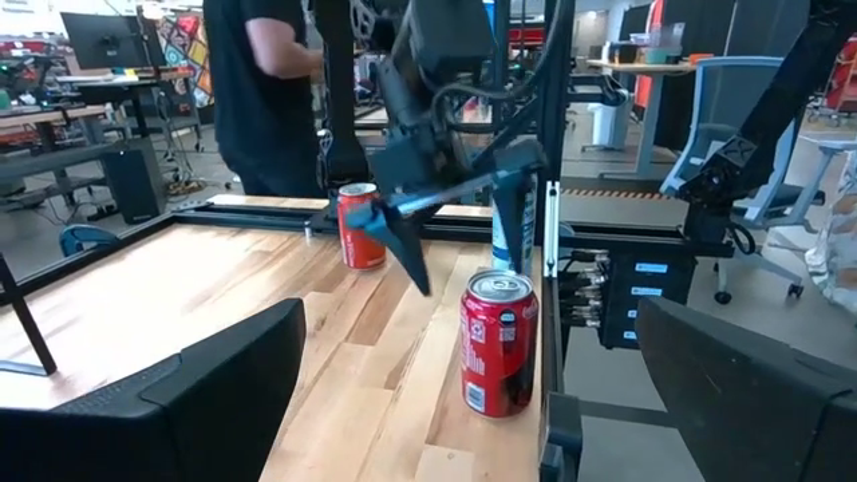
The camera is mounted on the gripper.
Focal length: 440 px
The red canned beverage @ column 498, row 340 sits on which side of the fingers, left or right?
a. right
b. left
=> a
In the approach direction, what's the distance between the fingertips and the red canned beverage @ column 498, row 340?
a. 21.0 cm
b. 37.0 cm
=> a
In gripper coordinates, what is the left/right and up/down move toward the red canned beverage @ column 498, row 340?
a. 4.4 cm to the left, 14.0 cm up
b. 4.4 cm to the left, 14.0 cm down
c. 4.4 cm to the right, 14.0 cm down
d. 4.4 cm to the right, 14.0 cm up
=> c
